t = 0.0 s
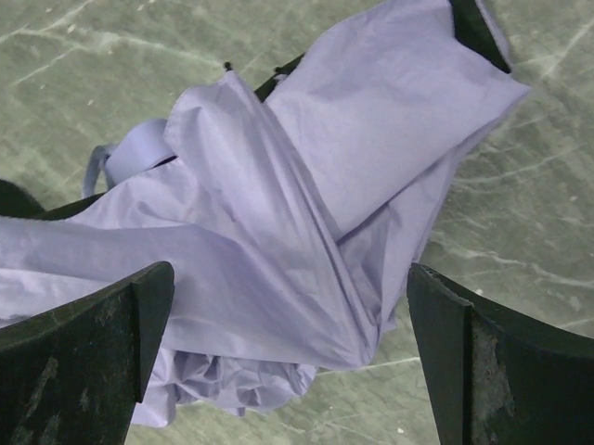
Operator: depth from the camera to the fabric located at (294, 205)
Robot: The fabric located at (294, 205) sits 0.174 m from the camera.
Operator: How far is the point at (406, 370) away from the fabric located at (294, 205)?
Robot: In the real scene, the point at (406, 370) and the fabric located at (294, 205) are separated by 0.153 m, point to point.
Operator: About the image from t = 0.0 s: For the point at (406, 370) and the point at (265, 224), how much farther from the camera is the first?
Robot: The range offset of the point at (406, 370) beyond the point at (265, 224) is 0.085 m.
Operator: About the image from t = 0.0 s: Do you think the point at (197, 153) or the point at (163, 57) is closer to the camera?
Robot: Of the point at (197, 153) and the point at (163, 57), the lower depth value goes to the point at (197, 153).
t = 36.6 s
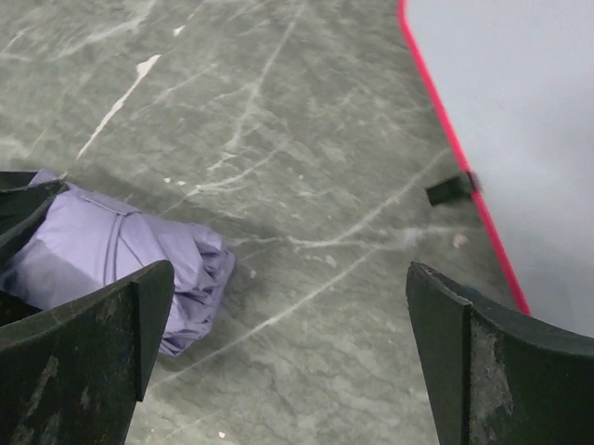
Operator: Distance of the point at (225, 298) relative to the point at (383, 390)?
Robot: The 3D distance between the point at (383, 390) and the point at (225, 298) comes to 0.121 m.
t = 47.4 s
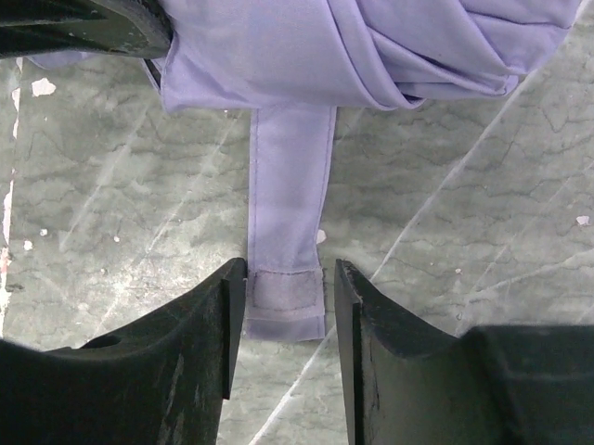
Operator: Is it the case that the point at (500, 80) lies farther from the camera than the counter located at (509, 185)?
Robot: No
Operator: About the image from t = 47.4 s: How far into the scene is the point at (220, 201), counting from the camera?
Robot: Looking through the camera, the point at (220, 201) is about 0.150 m away.
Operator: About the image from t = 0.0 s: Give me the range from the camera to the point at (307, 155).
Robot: The point at (307, 155) is at a depth of 0.182 m.
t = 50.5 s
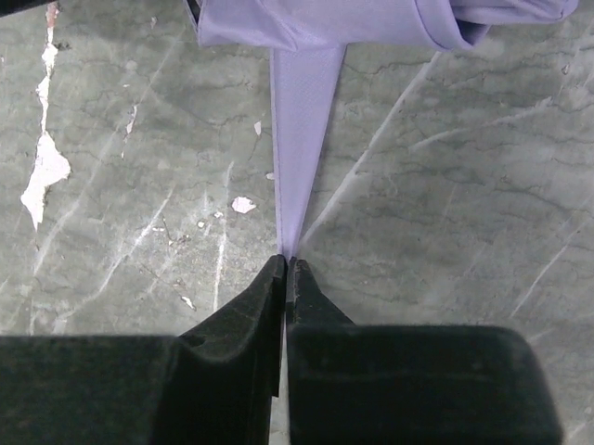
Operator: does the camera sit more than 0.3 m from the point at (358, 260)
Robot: No
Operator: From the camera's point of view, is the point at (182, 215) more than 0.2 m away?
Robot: No
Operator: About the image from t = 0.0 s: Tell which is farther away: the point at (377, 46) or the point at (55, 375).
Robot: For the point at (377, 46) versus the point at (55, 375), the deeper object is the point at (377, 46).
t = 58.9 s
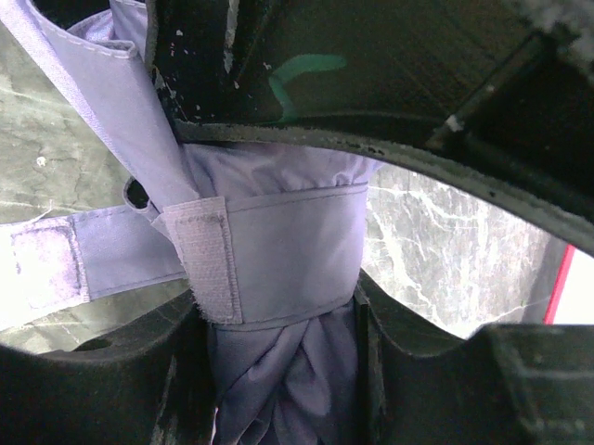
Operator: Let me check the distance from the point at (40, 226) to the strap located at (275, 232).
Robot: From the point at (40, 226) to the strap located at (275, 232) it is 0.072 m.
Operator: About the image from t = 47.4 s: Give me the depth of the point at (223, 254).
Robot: Looking through the camera, the point at (223, 254) is about 0.154 m away.
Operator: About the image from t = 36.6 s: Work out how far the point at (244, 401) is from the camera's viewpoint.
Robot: The z-distance from the camera to the point at (244, 401) is 0.270 m.
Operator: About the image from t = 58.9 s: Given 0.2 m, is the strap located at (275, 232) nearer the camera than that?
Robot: Yes
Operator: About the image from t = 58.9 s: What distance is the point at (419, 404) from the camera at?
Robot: The z-distance from the camera to the point at (419, 404) is 0.054 m.
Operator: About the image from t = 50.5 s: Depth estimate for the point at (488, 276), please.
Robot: The picture puts the point at (488, 276) at a depth of 0.143 m.
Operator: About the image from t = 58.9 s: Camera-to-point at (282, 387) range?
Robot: The picture puts the point at (282, 387) at a depth of 0.100 m.
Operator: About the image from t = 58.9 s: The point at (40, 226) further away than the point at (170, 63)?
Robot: Yes
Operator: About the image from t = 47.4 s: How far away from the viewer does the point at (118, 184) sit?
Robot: Measured from the camera, the point at (118, 184) is 0.151 m away.
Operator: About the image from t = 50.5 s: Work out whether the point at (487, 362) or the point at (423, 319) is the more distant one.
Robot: Of the point at (487, 362) and the point at (423, 319), the more remote from the camera is the point at (423, 319).
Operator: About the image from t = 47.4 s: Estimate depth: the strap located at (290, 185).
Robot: The estimated depth of the strap located at (290, 185) from the camera is 0.143 m.
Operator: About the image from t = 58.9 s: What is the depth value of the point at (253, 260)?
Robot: The z-distance from the camera to the point at (253, 260) is 0.092 m.
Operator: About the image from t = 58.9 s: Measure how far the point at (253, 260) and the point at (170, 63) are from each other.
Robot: Between the point at (253, 260) and the point at (170, 63), the distance is 0.045 m.
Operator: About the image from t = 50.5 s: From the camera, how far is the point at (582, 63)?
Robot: The distance between the camera and the point at (582, 63) comes out to 0.124 m.
